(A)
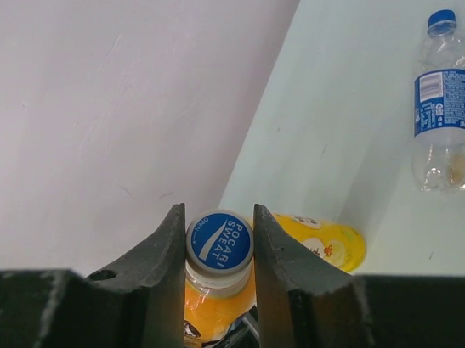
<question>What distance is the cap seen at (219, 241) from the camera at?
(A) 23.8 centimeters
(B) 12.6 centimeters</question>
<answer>B</answer>
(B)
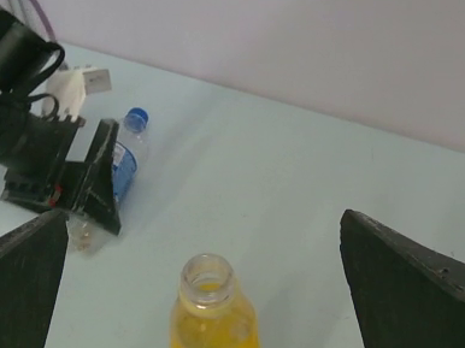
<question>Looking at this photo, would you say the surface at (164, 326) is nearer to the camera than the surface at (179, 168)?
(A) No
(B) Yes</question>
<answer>B</answer>
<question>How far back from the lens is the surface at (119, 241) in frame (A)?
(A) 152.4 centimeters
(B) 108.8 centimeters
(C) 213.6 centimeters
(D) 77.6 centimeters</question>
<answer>D</answer>
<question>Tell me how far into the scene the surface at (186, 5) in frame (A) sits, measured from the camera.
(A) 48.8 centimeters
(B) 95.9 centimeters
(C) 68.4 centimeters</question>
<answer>C</answer>
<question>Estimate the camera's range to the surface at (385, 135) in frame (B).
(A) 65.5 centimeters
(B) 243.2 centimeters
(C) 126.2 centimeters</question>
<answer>A</answer>
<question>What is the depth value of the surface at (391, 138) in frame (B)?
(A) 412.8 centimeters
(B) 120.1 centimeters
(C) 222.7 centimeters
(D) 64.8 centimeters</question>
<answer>D</answer>
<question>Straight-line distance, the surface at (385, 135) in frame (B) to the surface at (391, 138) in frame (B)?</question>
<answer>1.1 centimeters.</answer>
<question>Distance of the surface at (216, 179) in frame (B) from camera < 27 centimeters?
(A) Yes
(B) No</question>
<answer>B</answer>
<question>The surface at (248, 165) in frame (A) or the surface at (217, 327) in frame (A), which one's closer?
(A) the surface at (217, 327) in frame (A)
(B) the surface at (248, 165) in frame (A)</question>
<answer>A</answer>
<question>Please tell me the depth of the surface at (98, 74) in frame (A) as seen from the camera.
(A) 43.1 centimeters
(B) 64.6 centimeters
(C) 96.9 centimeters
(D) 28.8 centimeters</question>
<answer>B</answer>
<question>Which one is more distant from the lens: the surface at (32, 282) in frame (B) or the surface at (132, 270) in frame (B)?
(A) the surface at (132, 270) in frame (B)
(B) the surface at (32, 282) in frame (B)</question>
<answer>A</answer>
